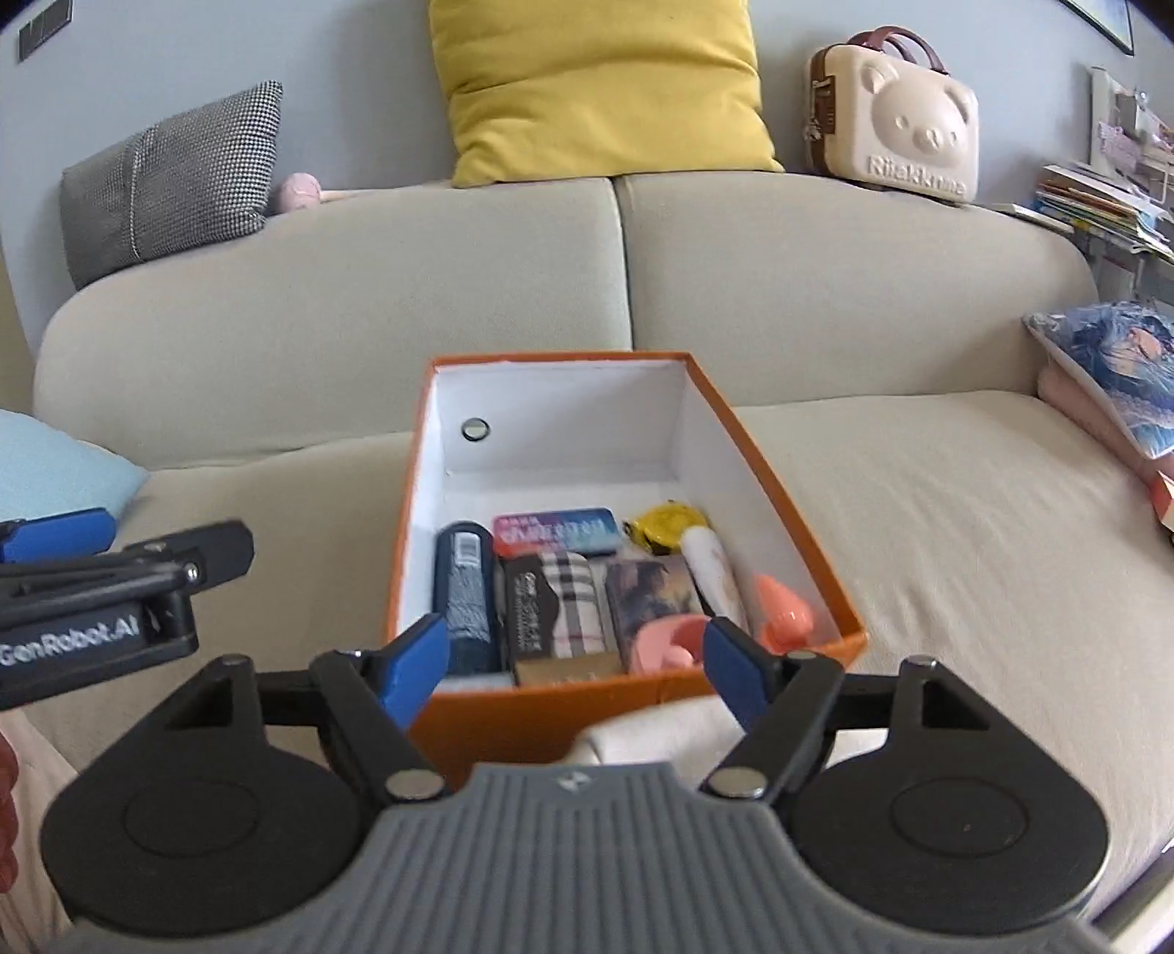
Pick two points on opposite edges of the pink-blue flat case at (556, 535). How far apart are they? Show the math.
Physical span ≈ 9.5 cm
Edge pixels: (496, 540), (621, 530)
Apparent span = √((621 − 496)² + (540 − 530)²) = 125 px
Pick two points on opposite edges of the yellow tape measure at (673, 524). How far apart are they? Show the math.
Physical span ≈ 5.7 cm
Edge pixels: (637, 545), (699, 510)
Apparent span = √((699 − 637)² + (545 − 510)²) = 71 px
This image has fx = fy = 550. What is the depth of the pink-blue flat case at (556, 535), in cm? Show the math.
Distance = focal length × physical span / apparent span = 550 × 9.5 / 125 = 41.8 cm
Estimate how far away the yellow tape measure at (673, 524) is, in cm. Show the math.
Distance = focal length × physical span / apparent span = 550 × 5.7 / 71 = 44.2 cm
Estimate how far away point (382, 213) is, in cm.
51.4
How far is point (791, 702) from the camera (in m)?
0.077
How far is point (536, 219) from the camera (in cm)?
56.2
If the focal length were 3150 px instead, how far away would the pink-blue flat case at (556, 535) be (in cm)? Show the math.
Distance = focal length × physical span / apparent span = 3150 × 9.5 / 125 = 239.4 cm
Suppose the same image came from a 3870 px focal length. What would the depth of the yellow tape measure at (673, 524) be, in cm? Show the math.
Distance = focal length × physical span / apparent span = 3870 × 5.7 / 71 = 310.7 cm
